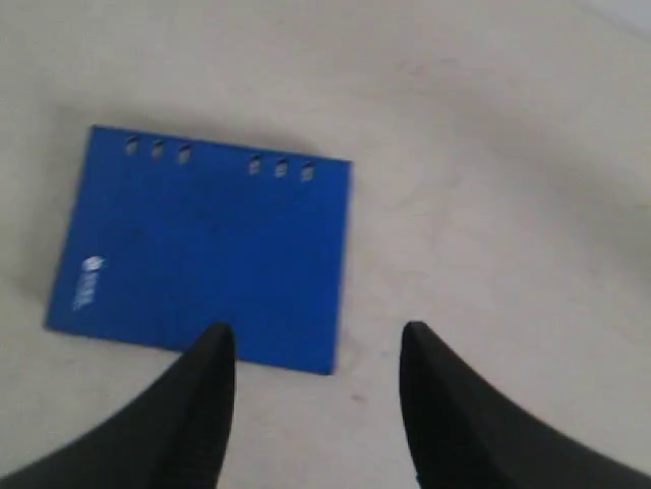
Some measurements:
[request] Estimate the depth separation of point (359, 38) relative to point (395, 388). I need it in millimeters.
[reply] about 91 mm
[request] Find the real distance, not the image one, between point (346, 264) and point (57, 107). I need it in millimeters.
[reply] about 258 mm
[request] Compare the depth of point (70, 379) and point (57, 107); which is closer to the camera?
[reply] point (70, 379)
